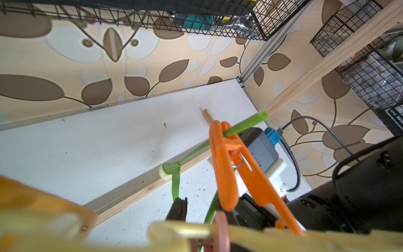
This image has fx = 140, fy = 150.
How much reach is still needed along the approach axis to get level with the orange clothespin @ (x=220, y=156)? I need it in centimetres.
Approx. 0.9 centimetres.

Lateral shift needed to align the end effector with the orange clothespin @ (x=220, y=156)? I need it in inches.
0.5 inches to the right.

